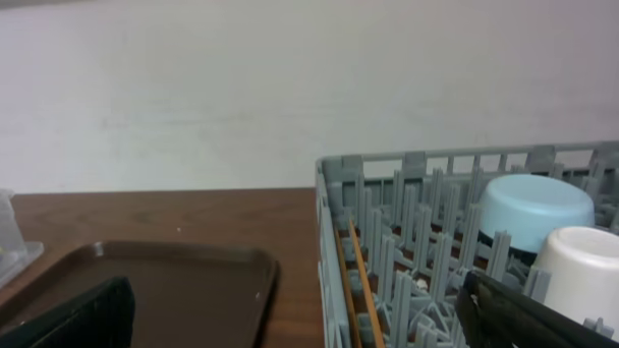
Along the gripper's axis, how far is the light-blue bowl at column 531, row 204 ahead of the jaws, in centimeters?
about 22.8 centimeters

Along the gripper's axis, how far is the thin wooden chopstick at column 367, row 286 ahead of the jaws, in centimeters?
about 20.0 centimeters

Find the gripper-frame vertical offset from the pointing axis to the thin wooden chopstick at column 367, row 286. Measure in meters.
down by 0.175 meters

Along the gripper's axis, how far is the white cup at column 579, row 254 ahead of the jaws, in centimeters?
about 12.9 centimeters

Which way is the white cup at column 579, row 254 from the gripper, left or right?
right

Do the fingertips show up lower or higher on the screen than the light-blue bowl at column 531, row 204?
lower

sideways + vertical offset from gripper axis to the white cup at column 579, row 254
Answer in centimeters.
right by 21.5 centimeters, then down by 8.0 centimeters

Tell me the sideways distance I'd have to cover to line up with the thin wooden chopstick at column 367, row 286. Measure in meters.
right by 0.080 meters

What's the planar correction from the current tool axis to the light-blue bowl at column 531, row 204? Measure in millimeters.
right by 248 millimeters, then down by 90 millimeters

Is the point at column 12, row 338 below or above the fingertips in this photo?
below

